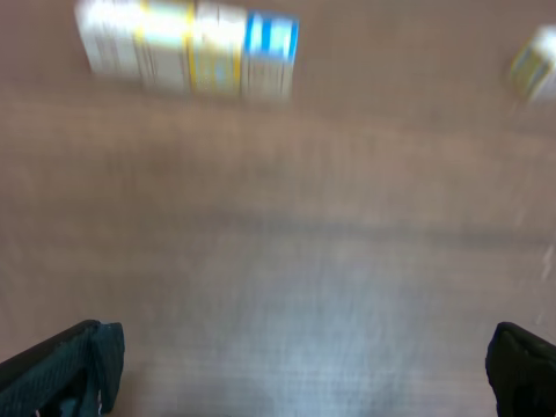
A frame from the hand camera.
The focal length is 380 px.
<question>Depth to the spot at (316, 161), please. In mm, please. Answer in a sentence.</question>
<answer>The spot at (316, 161) lies at roughly 209 millimeters from the camera.</answer>
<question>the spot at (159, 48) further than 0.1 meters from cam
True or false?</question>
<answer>True</answer>
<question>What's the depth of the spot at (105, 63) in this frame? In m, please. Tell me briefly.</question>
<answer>The spot at (105, 63) is at a depth of 0.22 meters.</answer>
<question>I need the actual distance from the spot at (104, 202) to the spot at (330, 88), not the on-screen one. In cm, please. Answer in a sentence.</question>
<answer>The vector from the spot at (104, 202) to the spot at (330, 88) has a length of 15 centimeters.</answer>
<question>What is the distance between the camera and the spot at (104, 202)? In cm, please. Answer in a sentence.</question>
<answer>The spot at (104, 202) has a depth from the camera of 18 centimeters.</answer>
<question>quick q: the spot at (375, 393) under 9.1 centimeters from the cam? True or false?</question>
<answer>False</answer>
